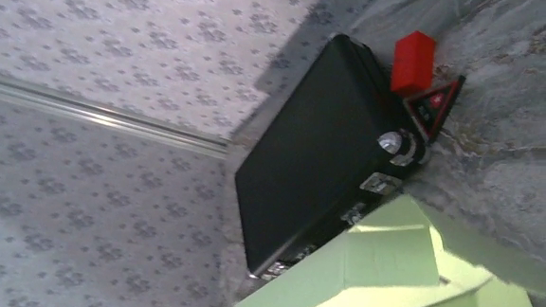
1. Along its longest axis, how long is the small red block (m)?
Maybe 0.07 metres.
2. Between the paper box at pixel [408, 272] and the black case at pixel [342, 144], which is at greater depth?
The black case is further.
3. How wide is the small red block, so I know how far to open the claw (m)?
That'd be about 0.04 metres.
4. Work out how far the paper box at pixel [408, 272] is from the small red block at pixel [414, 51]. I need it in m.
approx 0.30 metres
